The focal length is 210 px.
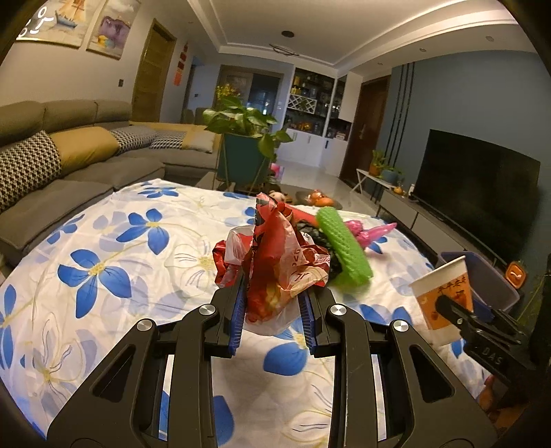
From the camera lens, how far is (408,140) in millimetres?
2275

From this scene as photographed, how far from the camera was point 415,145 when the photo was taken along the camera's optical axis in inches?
84.29

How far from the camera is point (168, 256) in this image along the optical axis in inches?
9.22

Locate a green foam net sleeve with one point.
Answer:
(340,252)

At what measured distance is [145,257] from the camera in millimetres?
217

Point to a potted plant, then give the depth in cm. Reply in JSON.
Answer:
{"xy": [241, 147], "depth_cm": 58.4}

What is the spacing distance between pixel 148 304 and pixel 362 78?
16.310 ft

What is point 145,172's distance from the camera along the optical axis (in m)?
1.141

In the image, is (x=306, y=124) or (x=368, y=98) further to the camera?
(x=306, y=124)

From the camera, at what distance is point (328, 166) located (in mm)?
4465

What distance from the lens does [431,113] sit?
1.768m

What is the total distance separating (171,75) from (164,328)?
3943 mm

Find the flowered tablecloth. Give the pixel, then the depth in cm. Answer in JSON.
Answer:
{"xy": [112, 255], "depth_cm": 19.6}

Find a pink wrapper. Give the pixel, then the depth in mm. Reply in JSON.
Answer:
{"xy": [370, 232], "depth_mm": 322}

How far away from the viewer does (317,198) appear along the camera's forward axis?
3.055 feet

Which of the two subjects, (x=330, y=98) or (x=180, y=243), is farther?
(x=330, y=98)

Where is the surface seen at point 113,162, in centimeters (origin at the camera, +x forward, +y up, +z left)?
(110.9, 40.5, 112.0)

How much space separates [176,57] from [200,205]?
3763 millimetres

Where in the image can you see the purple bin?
(489, 276)

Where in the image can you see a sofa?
(69, 165)

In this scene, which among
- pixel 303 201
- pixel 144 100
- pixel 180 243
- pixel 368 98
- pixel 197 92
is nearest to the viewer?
pixel 180 243

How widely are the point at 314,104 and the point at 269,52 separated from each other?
1643 mm

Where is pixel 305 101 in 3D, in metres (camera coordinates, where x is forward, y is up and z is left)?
(4.291, 2.755, -0.750)
